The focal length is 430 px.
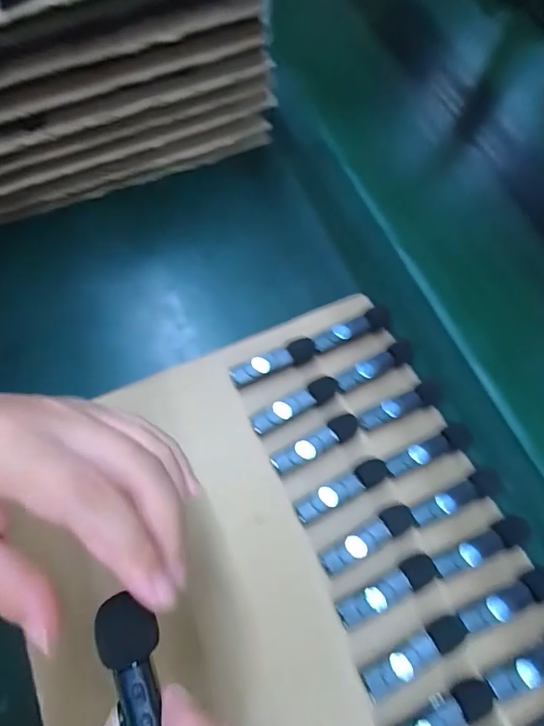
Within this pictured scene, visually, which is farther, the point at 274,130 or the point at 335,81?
the point at 335,81

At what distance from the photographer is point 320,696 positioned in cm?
23.4

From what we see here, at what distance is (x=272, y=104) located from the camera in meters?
0.403

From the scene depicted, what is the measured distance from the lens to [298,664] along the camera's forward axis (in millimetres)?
242

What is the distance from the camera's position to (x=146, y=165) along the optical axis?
15.85 inches

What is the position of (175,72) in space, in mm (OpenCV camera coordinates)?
(-78, -233, 345)

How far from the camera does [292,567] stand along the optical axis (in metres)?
0.268

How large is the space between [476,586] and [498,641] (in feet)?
0.097

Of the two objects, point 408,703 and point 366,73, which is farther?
point 366,73

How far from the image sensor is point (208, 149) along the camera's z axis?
0.418 m

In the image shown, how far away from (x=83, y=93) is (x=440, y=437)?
0.368m

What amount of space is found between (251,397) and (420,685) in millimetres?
195

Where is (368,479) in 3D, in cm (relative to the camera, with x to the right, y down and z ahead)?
(6.3, 7.6, 28.0)

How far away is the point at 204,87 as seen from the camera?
14.17 inches

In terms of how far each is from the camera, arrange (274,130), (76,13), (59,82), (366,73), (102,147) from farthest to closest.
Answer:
(366,73), (274,130), (102,147), (59,82), (76,13)

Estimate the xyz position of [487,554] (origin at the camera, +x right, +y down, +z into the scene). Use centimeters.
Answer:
(13.5, 12.0, 26.9)

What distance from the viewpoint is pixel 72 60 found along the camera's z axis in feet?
1.020

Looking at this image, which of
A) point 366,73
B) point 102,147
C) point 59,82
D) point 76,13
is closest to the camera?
point 76,13

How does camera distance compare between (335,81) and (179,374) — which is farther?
(335,81)

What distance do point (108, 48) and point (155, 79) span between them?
39 millimetres

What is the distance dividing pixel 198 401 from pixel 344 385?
0.346 feet

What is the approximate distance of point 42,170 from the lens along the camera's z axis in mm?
362

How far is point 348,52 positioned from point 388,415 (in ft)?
3.673
